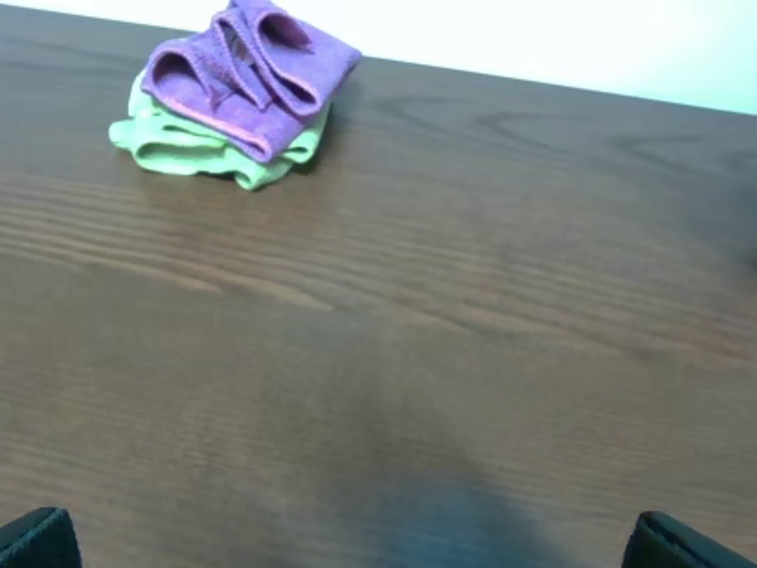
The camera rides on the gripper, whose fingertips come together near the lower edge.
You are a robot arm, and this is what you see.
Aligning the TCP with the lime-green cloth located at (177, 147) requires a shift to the left.
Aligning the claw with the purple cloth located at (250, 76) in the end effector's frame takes 58 mm to the left and 52 mm up.
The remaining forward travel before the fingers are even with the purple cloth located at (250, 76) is 323 mm.
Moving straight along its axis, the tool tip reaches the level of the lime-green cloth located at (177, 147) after 320 mm.
